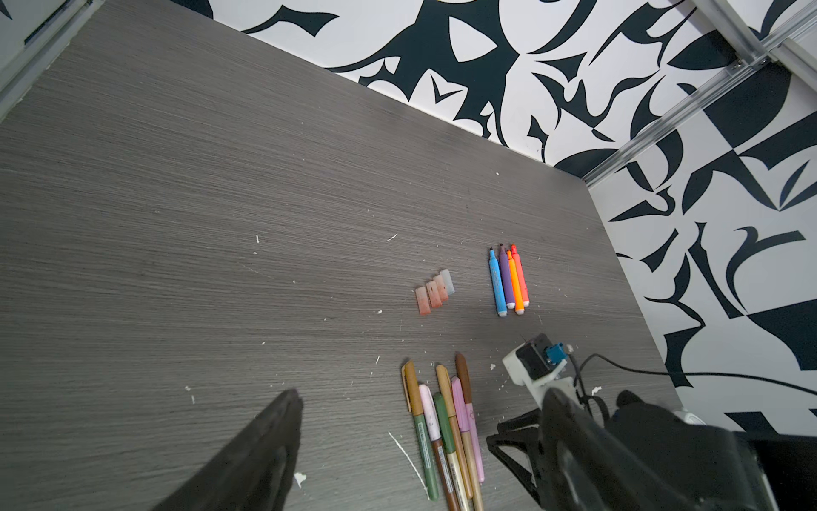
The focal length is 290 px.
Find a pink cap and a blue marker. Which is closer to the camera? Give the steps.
Pink cap: pixel (464, 421), depth ≈ 36.5 cm
Blue marker: pixel (492, 261), depth ≈ 52.7 cm
Comparison: 36.5 < 52.7
Closer to the camera: pink cap
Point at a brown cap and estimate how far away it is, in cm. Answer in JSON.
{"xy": [458, 359], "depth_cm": 40.7}
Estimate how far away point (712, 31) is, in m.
0.605
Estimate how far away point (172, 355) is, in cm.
27.4
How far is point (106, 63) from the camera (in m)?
0.368
